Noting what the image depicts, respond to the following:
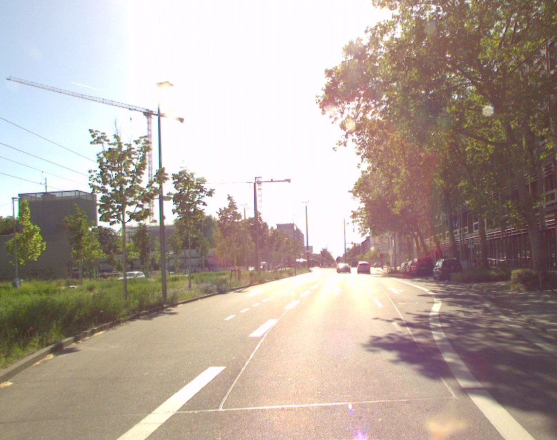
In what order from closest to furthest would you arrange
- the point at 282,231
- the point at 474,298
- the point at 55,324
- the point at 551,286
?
the point at 55,324 < the point at 474,298 < the point at 551,286 < the point at 282,231

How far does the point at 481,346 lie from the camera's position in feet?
25.8

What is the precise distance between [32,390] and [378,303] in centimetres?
1241

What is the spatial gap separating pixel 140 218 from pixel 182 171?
7000mm

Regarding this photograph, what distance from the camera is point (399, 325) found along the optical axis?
10737 millimetres

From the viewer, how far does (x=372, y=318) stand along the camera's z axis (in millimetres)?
12169

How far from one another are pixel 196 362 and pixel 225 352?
960 millimetres

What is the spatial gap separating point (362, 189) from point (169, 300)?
163ft

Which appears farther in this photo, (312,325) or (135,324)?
(135,324)

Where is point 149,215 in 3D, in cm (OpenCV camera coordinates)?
(-421, -11, 1625)

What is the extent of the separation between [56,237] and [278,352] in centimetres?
6583

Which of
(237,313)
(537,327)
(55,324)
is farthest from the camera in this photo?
(237,313)

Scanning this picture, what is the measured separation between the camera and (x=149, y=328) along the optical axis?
467 inches

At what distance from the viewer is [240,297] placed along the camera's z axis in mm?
20933

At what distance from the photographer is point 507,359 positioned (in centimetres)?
669

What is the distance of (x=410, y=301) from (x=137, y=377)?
1252cm

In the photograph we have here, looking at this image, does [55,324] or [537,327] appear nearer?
[537,327]

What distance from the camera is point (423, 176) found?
953 inches

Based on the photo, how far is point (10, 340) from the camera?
9484 mm

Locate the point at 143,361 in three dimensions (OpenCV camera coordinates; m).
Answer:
(-2.17, 2.30, 7.80)

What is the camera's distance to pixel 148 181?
53.2ft

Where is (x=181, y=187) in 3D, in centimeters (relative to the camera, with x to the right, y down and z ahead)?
(-451, -146, 2332)
